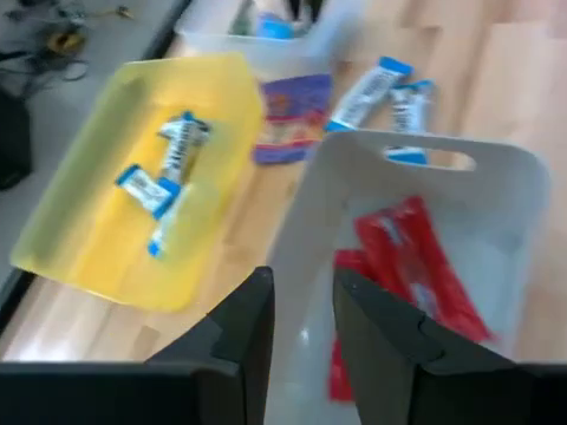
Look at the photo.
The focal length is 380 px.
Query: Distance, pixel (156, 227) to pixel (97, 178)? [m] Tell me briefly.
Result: The distance separating pixel (156, 227) and pixel (97, 178) is roughly 0.110 m.
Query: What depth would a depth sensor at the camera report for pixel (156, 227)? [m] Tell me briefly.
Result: In camera coordinates, pixel (156, 227) has a depth of 0.396 m.
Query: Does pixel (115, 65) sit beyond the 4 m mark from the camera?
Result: No
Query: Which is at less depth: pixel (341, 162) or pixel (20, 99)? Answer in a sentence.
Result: In this photo, of pixel (341, 162) and pixel (20, 99), the one closer to the camera is pixel (341, 162).
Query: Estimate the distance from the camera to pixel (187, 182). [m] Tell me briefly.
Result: Pixel (187, 182) lies at roughly 0.406 m from the camera.
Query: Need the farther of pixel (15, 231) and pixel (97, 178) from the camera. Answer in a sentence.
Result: Out of pixel (15, 231) and pixel (97, 178), the one further from the camera is pixel (15, 231).
